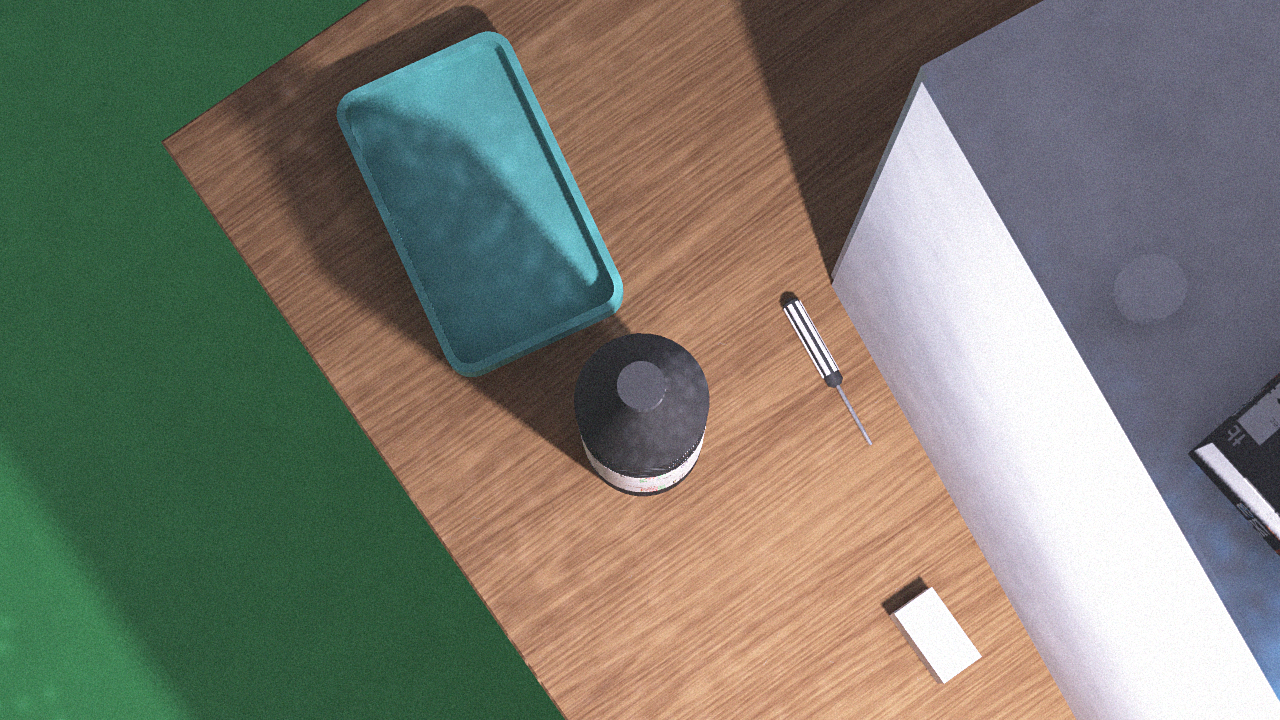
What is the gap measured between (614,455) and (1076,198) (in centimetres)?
45.3

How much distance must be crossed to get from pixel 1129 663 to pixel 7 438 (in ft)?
5.11

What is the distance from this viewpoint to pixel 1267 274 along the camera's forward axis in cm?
120.6

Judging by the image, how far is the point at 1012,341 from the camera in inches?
52.36

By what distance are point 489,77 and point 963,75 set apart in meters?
0.69

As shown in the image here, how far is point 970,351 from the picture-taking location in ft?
4.77

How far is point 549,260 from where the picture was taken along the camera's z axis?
1830 millimetres

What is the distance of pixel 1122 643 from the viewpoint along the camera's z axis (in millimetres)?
1473

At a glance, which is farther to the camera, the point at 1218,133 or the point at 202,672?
the point at 202,672

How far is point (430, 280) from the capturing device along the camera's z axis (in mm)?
1829

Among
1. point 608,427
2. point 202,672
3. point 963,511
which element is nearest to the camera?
point 608,427

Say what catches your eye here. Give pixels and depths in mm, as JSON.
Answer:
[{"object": "tray", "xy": [480, 204], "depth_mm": 1836}, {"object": "cap", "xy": [1150, 289], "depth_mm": 1186}]

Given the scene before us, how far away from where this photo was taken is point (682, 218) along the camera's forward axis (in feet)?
6.03

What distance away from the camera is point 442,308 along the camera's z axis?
1.83m

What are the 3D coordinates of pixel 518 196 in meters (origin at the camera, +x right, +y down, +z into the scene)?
(-0.091, -0.123, 1.837)

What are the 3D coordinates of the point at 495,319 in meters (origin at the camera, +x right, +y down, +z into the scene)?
(-0.108, -0.030, 1.824)

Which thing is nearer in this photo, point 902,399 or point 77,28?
point 902,399

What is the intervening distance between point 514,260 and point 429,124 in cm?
12.3
